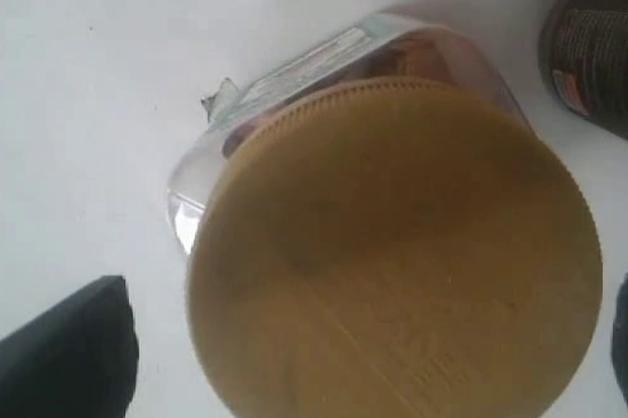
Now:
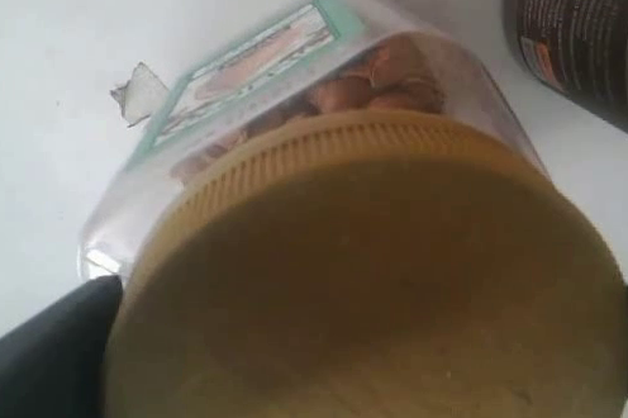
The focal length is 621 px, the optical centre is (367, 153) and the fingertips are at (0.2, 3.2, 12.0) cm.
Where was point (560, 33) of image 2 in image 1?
[584, 63]
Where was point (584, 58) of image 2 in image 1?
[603, 83]
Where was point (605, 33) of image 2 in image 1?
[620, 60]
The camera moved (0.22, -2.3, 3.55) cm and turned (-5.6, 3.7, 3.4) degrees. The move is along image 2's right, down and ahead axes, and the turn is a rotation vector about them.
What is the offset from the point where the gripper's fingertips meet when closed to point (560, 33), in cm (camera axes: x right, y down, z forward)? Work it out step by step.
Same point in image 1: (584, 63)
Lens distortion: small
Corrected for the turn = (584, 63) rotated by (5.6, -3.7, -3.4) degrees = (536, -9)
Shift in y = -9 - 33 = -42 px
Pixels from centre = -9 - 153 = -162 px
Depth = (focal length * move down - pixels from centre * move ahead) / shift = (621 * (-2.3) - (-162) * 3.55) / (-42) = (-1428.3 - (-575.1)) / (-42) = -853.2 / (-42) = 20.3 cm
Right of the camera = (x - centre x) * depth / focal length = (560 - 367) * 20.3 / 621 = 6.3 cm
Down from the camera = (y - centre y) * depth / focal length = (33 - 153) * 20.3 / 621 = -3.9 cm
From the fingertips = (right, down, depth) - fingertips = (6.3, -3.9, 20.3) - (0.2, 3.2, 12.0) = (6.1, -7.1, 8.3) cm
Between the fingers? no
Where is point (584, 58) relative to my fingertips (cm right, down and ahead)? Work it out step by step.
Same point in image 1: (603, 83)
Lens distortion: small
Corrected for the turn = (603, 83) rotated by (5.6, -3.7, -3.4) degrees = (555, 10)
Shift in y = 10 - 58 = -48 px
Pixels from centre = 10 - 153 = -143 px
Depth = (focal length * move down - pixels from centre * move ahead) / shift = (621 * (-2.3) - (-143) * 3.55) / (-48) = (-1428.3 - (-507.65)) / (-48) = -920.65 / (-48) = 19.2 cm
Right of the camera = (x - centre x) * depth / focal length = (584 - 367) * 19.2 / 621 = 6.7 cm
Down from the camera = (y - centre y) * depth / focal length = (58 - 153) * 19.2 / 621 = -2.9 cm
From the fingertips = (right, down, depth) - fingertips = (6.7, -2.9, 19.2) - (0.2, 3.2, 12.0) = (6.5, -6.1, 7.2) cm
Between the fingers? no
